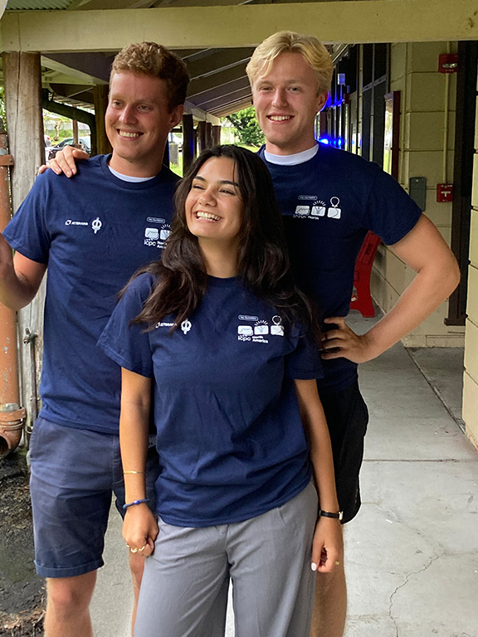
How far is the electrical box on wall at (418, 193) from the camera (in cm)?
649.6
